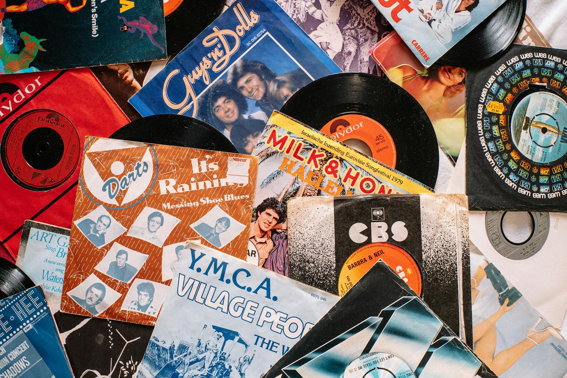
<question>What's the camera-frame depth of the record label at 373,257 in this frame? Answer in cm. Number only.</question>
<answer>47.5</answer>
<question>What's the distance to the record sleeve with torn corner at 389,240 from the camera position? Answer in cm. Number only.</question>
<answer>47.6</answer>
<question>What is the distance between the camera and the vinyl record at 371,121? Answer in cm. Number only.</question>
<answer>49.7</answer>
